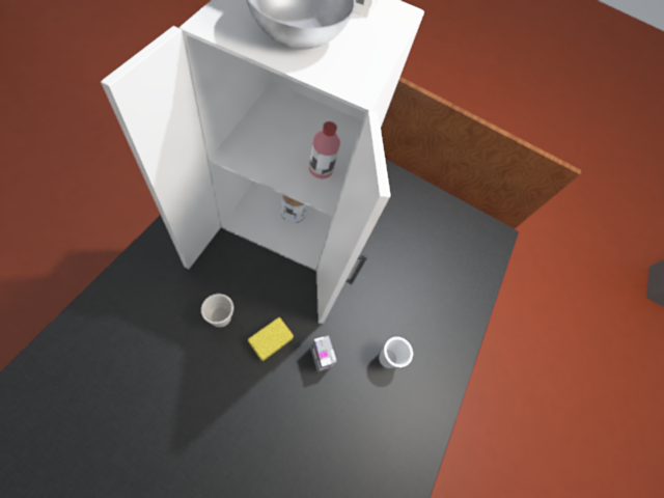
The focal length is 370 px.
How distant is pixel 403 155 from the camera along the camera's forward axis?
1405 millimetres

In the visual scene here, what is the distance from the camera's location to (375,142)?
535mm

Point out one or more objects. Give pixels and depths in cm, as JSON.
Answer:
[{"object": "sponge", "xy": [270, 339], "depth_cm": 95.8}, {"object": "cup", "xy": [395, 353], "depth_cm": 102.2}, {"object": "bottle", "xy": [325, 150], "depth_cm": 79.1}]

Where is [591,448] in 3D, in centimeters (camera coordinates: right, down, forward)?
(119.7, 92.0, 168.3)

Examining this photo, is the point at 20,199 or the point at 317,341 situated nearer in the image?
the point at 317,341

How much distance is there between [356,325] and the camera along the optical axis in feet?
3.448

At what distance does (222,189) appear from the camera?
0.997m

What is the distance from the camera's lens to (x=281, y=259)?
110.6 cm

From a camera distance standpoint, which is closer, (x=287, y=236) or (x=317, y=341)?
(x=317, y=341)

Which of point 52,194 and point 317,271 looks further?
point 52,194

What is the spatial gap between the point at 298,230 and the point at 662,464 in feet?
6.679

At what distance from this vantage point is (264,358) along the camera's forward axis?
936mm

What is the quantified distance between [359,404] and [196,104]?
0.801 metres

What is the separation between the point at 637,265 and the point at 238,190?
244.8 centimetres

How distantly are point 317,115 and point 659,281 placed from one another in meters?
2.296

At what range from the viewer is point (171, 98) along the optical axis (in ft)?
2.074

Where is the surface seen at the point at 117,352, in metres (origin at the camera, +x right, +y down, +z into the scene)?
(-0.536, 0.258, 0.915)

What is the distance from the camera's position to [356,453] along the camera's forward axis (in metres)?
0.901
